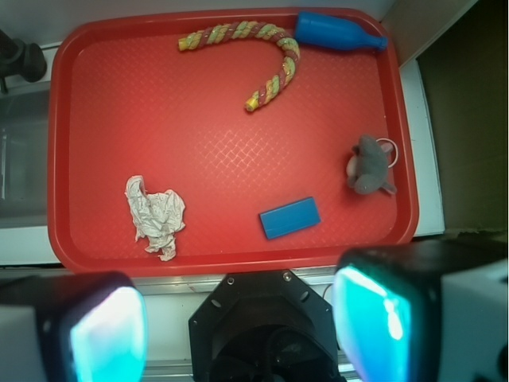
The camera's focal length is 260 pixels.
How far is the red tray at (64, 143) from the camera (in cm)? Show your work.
True size ≈ 40.0 cm
Opposite edges: (48, 152), (408, 129)
Size in pixels = sqrt((408 - 48)^2 + (152 - 129)^2) = 361 px
Depth = focal length * true size / size in pixels = 260 * 40.0 / 361 = 28.8 cm
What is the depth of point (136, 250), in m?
0.281
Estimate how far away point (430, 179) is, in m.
0.303
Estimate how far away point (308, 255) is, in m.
0.275
